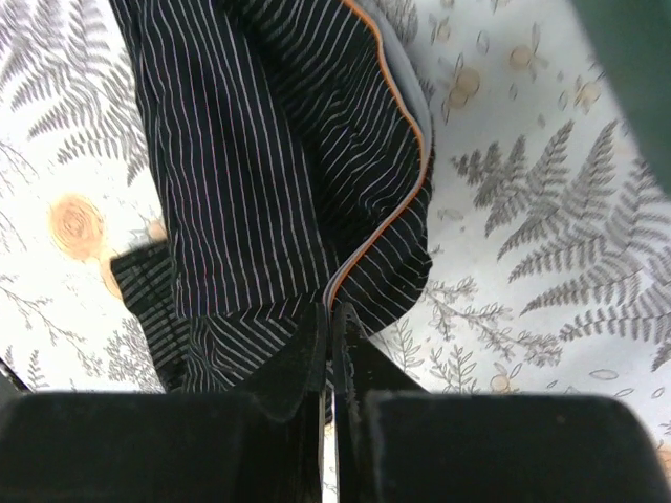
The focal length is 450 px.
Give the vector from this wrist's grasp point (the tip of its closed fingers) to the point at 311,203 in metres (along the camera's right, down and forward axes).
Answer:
(-0.009, -0.040, 0.046)

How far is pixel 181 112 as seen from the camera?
0.196 metres

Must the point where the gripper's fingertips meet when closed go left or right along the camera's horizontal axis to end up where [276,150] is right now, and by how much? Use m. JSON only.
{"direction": "left", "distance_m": 0.024}

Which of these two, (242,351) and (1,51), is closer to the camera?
(242,351)

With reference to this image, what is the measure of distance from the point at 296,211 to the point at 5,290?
21.7 centimetres

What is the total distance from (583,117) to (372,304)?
125mm

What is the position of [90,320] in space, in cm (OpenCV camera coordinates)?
(-15.1, 4.2, 27.7)

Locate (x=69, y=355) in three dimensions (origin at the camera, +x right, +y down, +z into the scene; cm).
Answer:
(-17.0, 6.7, 28.6)

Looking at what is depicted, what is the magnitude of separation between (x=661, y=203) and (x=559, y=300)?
6.1 centimetres

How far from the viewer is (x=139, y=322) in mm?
255

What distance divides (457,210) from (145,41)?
0.535 ft

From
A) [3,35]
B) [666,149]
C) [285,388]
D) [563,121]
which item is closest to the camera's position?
[285,388]

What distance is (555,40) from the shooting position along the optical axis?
7.73 inches

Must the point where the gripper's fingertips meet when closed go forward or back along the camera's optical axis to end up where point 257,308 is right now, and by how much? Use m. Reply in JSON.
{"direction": "forward", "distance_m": 0.046}

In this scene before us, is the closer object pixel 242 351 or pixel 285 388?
pixel 285 388

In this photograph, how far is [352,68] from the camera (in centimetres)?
20.0

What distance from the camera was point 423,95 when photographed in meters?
0.198

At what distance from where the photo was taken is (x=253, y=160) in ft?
0.646

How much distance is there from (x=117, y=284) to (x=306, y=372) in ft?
0.675

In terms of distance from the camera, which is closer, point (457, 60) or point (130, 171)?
point (457, 60)

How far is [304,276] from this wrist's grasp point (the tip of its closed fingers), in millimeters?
46

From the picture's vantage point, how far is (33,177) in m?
0.263

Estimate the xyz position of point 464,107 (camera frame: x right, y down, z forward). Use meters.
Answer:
(0.060, -0.066, 0.209)

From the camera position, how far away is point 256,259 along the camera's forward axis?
0.194 meters

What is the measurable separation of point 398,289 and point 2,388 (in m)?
0.284

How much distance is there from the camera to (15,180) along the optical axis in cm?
26.5

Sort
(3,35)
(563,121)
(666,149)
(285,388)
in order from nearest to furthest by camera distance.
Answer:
(285,388) < (666,149) < (563,121) < (3,35)
